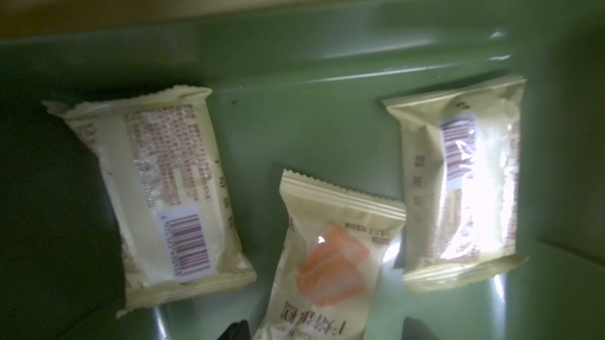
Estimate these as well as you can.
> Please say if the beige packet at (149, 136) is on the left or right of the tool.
Should be left.
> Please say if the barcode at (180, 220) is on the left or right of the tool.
Should be left.
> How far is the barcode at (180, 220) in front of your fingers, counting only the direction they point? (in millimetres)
About 18 millimetres.
